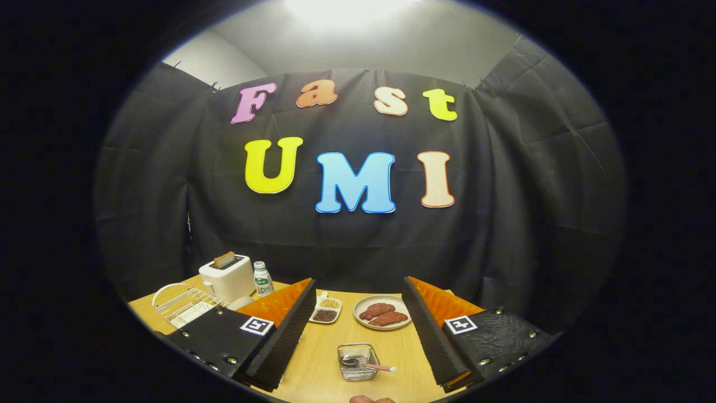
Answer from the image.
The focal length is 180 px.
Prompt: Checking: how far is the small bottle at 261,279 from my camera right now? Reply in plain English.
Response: The distance between the lens and the small bottle at 261,279 is 47.0 centimetres.

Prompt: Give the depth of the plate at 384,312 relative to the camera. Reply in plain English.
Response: From where the picture was taken, the plate at 384,312 is about 50.7 centimetres away.

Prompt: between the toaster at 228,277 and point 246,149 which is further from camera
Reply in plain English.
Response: Comparing point 246,149 and the toaster at 228,277, the more distant object is point 246,149.

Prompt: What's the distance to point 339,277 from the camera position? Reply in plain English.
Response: The distance from the camera to point 339,277 is 80.1 centimetres.

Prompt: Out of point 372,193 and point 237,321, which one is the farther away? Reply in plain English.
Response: Comparing how far point 372,193 and point 237,321 are from the camera, the farther is point 372,193.

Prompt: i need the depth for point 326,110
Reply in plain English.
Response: The camera is separated from point 326,110 by 77.2 centimetres.

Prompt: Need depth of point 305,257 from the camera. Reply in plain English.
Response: Looking through the camera, point 305,257 is about 79.5 centimetres away.

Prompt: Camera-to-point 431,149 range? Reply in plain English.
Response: Point 431,149 lies at roughly 79.4 centimetres from the camera.

